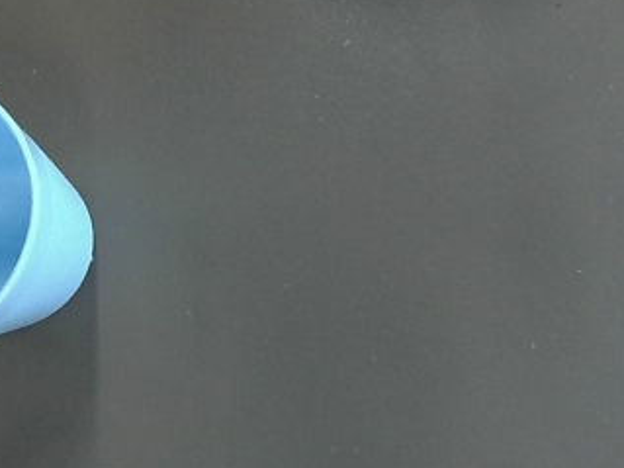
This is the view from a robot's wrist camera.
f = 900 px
The range from the camera to the surface at (x=356, y=384) is 30.8 cm.
A straight line from the surface at (x=405, y=16) to the surface at (x=403, y=222) would be 7.6 cm long.
The surface at (x=403, y=222) has a depth from the camera of 31.4 cm.
